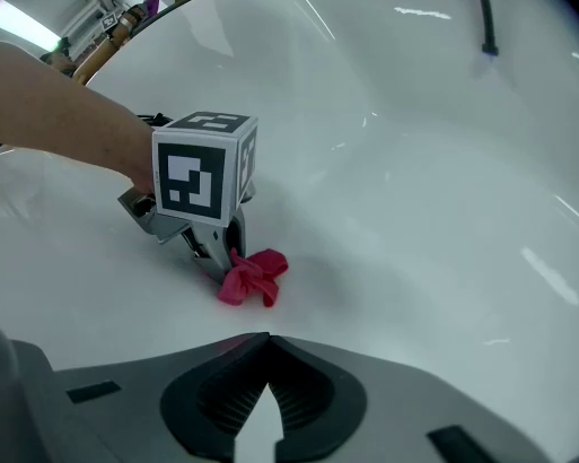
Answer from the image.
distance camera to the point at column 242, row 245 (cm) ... 22.2
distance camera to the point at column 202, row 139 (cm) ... 9.8
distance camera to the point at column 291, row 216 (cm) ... 26.8
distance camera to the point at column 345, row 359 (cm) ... 6.5
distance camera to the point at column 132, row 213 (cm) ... 14.7
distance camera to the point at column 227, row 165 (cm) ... 10.8
